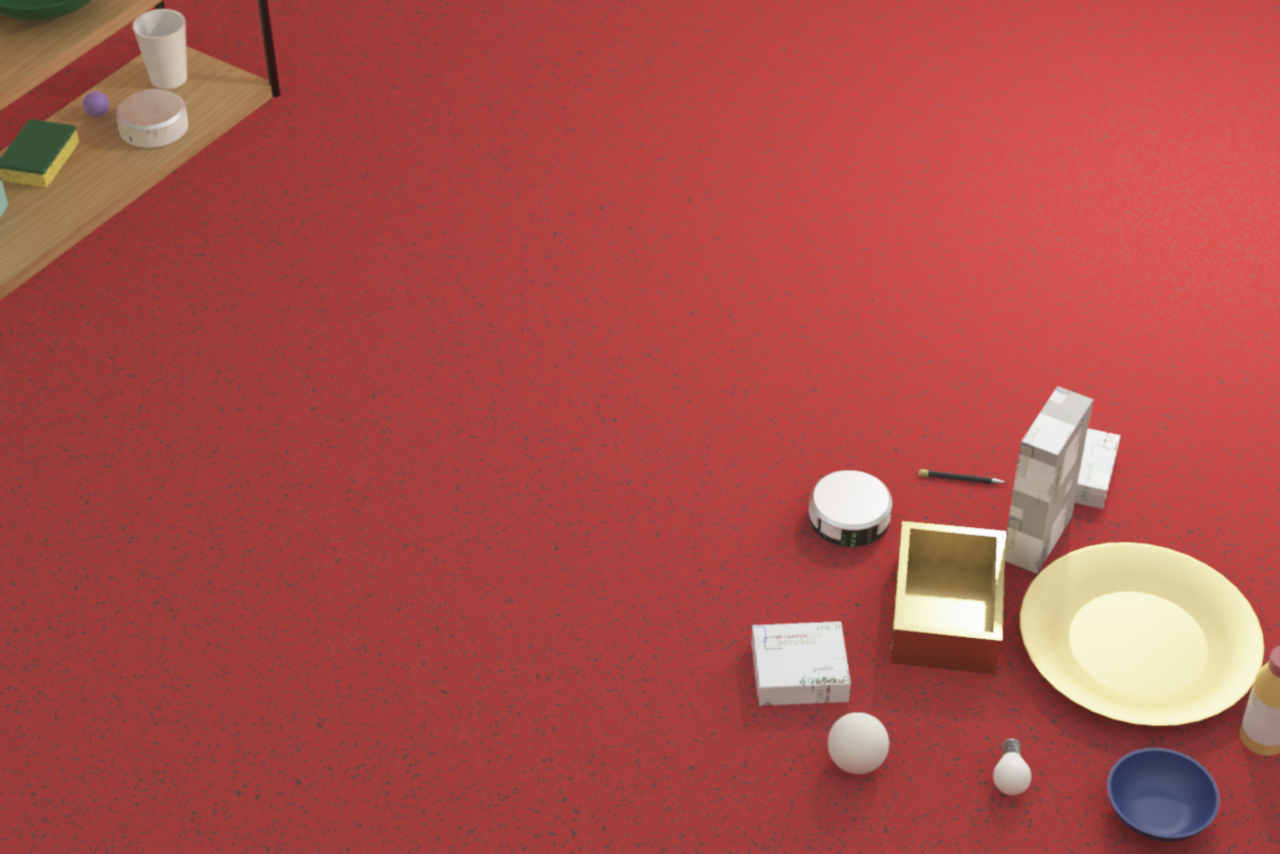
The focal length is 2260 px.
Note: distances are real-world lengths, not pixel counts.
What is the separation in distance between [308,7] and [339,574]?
3.430 feet

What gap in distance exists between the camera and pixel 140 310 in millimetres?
2602

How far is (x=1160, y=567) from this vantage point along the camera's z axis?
2.287 m

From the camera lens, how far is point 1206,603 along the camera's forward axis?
2257 mm

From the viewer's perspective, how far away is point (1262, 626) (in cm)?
225.0

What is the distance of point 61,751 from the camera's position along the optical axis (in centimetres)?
214.2

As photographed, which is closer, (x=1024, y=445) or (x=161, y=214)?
(x=1024, y=445)

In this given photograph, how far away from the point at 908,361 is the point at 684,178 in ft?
1.367

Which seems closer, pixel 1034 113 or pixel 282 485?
pixel 282 485

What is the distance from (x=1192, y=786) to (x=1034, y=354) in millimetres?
616

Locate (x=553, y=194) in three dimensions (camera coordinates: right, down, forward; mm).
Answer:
(-106, -284, 2755)

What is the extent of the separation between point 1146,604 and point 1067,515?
0.129m

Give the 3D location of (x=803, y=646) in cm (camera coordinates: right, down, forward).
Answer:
(15.9, 21.4, 219.6)

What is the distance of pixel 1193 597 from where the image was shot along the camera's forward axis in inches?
89.18

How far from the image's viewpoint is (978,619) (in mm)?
2254

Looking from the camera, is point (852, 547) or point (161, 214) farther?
point (161, 214)

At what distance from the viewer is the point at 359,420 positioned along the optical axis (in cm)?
246.8

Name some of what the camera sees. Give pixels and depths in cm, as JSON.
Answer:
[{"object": "pen", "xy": [959, 477], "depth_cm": 239.4}, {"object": "can", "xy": [850, 509], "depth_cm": 232.0}]
